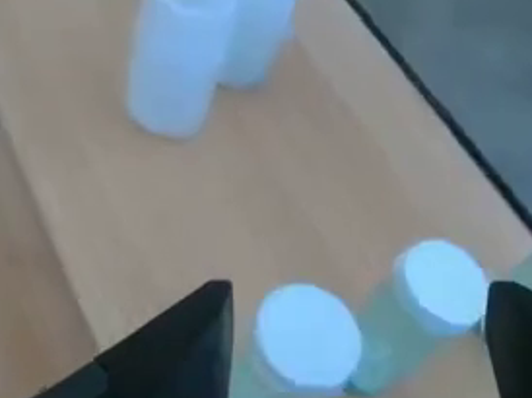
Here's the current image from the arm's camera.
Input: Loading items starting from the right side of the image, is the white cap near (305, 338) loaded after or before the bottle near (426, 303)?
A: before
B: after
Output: B
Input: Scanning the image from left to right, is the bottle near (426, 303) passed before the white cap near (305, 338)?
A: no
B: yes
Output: A
